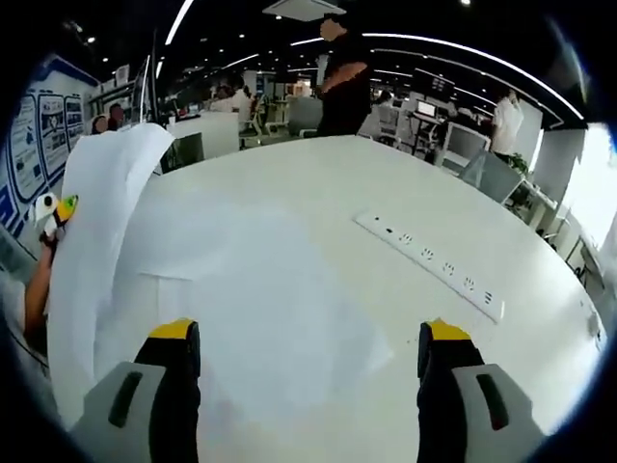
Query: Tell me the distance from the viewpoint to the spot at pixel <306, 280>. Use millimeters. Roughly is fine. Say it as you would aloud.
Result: two hundred twenty-six millimetres
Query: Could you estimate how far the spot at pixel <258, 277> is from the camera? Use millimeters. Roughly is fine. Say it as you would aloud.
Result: two hundred twenty-four millimetres
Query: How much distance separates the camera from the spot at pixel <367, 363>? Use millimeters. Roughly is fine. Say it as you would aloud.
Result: one hundred fifty-three millimetres
